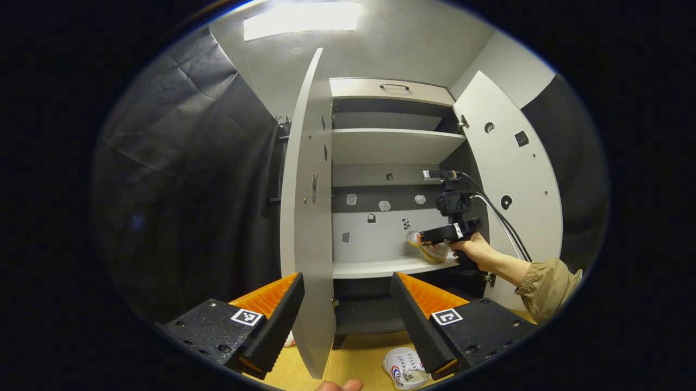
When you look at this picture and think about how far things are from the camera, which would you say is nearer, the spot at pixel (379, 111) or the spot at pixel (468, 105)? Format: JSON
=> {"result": "spot at pixel (468, 105)"}
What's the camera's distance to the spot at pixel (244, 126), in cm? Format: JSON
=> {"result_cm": 68.3}
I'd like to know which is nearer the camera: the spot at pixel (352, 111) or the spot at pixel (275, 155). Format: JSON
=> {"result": "spot at pixel (352, 111)"}
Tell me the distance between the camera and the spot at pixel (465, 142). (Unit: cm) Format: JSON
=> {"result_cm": 47.4}
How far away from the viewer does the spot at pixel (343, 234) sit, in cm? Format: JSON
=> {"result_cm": 64.9}
